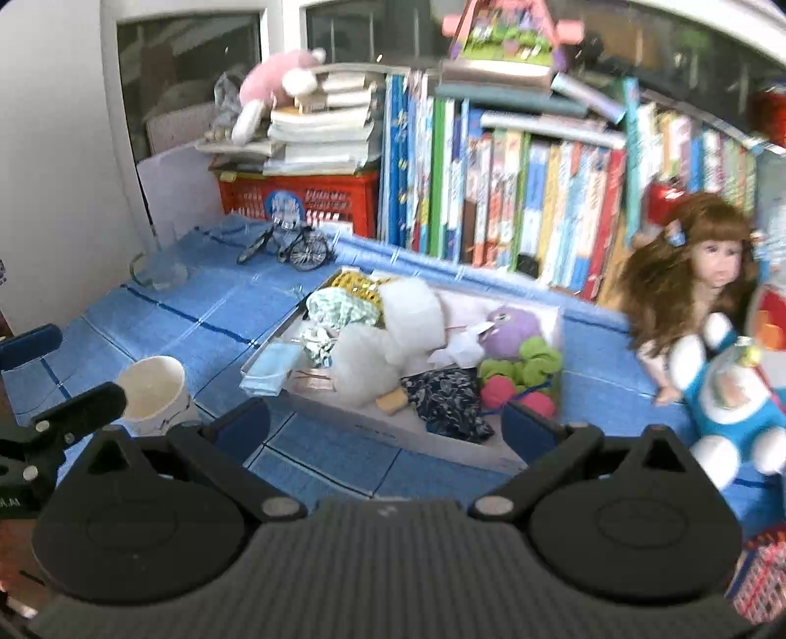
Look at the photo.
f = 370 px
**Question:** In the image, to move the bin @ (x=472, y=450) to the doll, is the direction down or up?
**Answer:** up

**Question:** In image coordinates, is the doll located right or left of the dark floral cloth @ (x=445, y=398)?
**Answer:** right

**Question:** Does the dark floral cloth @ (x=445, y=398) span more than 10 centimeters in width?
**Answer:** No.

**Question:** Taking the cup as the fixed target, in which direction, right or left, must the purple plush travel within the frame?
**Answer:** left

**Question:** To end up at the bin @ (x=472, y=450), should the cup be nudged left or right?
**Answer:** right

